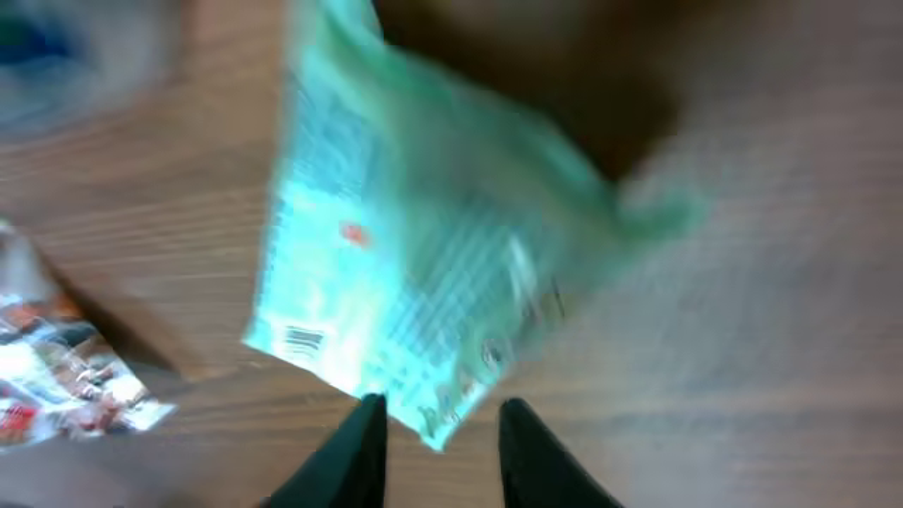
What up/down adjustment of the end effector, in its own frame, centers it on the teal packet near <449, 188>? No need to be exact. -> The gripper should go 4 cm up.
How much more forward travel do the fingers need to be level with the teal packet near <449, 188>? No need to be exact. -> It's 2 cm.
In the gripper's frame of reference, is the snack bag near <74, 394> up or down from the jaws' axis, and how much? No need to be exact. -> Shift 7 cm down.
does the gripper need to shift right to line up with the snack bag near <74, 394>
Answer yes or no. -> No
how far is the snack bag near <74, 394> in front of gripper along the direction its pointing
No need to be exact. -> It's 8 cm.
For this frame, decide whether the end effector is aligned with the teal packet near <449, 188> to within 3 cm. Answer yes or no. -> No
